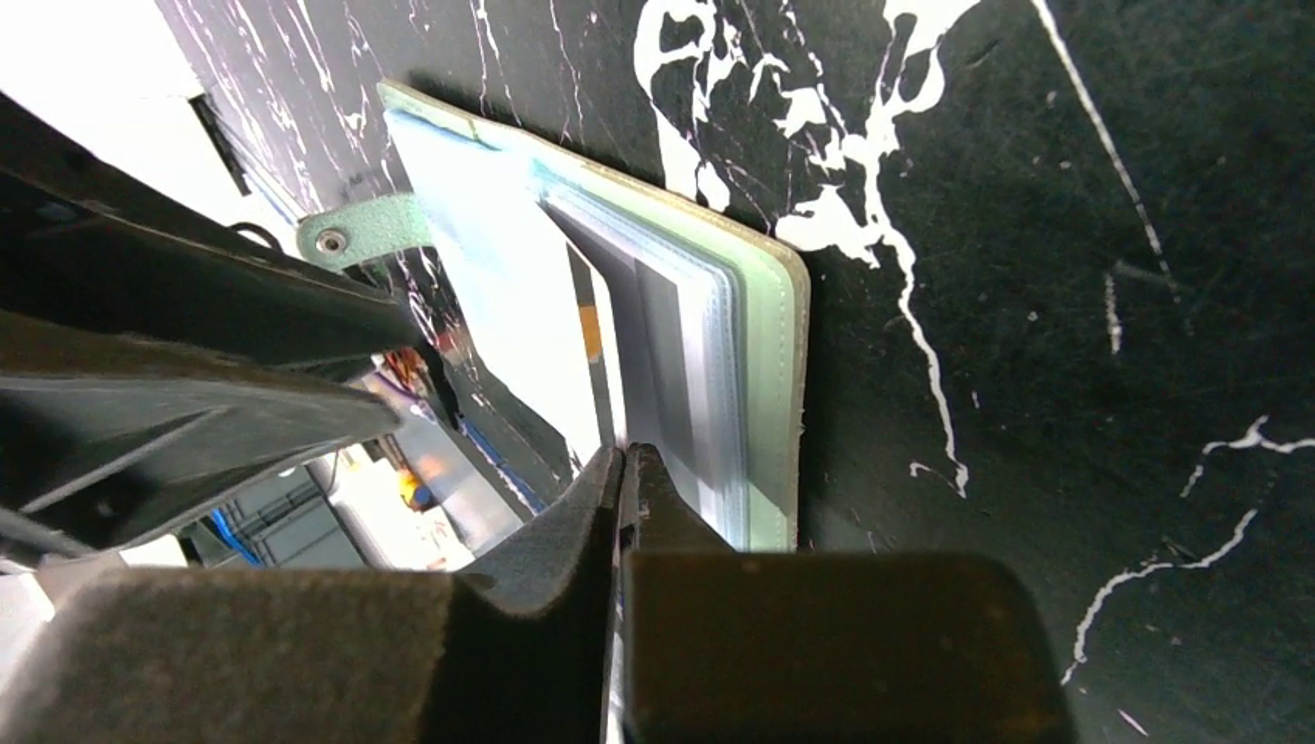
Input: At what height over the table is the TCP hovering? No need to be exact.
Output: Approx. 2 cm
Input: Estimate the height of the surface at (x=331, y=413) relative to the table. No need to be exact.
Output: Approx. 7 cm
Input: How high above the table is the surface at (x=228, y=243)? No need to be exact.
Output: Approx. 6 cm
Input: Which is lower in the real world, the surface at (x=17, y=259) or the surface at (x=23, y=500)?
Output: The surface at (x=17, y=259)
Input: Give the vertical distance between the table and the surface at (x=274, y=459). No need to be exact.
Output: Approx. 8 cm
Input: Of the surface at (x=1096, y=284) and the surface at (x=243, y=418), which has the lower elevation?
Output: The surface at (x=1096, y=284)
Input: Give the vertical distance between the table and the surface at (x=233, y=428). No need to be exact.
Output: Approx. 9 cm
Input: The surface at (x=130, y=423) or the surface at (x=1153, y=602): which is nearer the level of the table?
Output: The surface at (x=1153, y=602)
